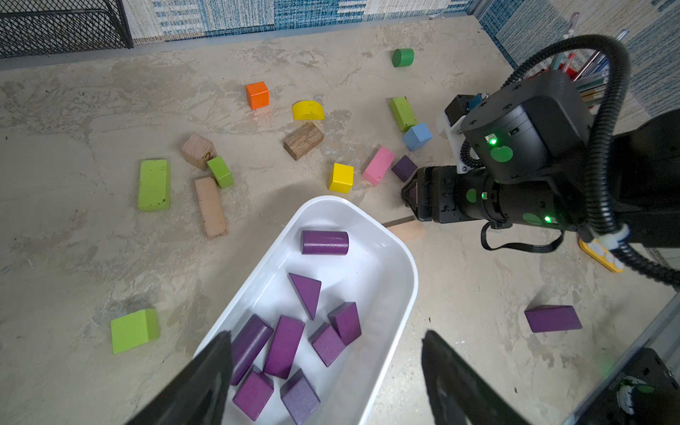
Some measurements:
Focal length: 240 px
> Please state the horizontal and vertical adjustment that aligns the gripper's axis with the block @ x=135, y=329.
left 18.6 cm / down 11.7 cm
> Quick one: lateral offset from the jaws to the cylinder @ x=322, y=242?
left 0.8 cm
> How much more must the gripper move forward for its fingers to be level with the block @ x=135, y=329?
about 9.3 cm
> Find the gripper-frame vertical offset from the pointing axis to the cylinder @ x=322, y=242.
down 8.4 cm
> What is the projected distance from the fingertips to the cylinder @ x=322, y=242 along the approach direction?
about 18.3 cm
